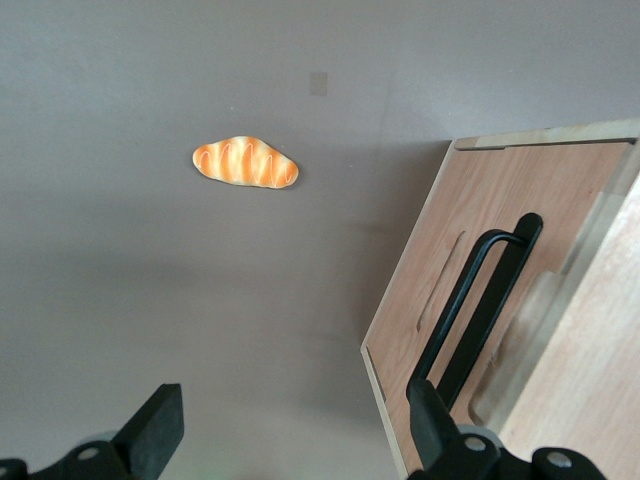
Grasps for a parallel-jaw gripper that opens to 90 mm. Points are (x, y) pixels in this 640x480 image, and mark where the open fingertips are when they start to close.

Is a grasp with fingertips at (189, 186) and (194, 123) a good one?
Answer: No

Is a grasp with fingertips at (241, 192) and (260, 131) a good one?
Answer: Yes

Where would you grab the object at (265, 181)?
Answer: [[245, 192], [249, 129]]

